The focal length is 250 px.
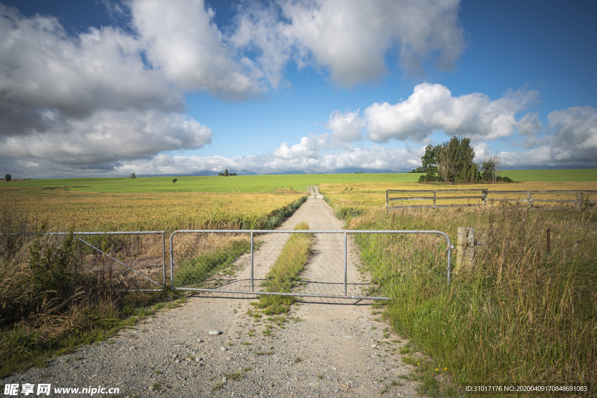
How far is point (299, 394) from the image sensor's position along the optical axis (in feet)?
9.47

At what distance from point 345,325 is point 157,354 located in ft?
9.94

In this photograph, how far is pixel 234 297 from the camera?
575 cm

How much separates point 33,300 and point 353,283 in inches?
250

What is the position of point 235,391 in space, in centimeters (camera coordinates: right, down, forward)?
(-73, 225, 292)

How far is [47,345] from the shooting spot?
12.3 feet

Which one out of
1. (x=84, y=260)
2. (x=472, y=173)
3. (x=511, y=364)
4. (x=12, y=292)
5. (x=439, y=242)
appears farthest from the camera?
(x=472, y=173)

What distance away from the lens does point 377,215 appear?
13690 millimetres

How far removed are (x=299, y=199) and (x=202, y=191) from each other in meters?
36.8

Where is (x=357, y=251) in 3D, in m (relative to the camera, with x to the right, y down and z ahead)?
(2.22, 2.00, 9.45)

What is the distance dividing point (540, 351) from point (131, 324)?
6152 millimetres

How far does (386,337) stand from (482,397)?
4.91ft

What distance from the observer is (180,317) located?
190 inches

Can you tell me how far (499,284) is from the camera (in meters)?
4.32

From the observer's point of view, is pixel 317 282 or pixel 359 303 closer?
pixel 359 303

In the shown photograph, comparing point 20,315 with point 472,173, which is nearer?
point 20,315

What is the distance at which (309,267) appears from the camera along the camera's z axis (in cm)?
794

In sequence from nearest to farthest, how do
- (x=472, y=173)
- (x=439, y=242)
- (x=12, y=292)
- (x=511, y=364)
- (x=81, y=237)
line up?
1. (x=511, y=364)
2. (x=12, y=292)
3. (x=439, y=242)
4. (x=81, y=237)
5. (x=472, y=173)

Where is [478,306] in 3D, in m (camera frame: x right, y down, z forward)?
(2.88, 1.73, 4.02)

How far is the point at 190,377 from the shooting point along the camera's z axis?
317 centimetres

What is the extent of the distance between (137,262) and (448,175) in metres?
85.6

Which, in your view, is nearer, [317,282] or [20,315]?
[20,315]

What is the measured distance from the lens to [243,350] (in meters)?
3.74
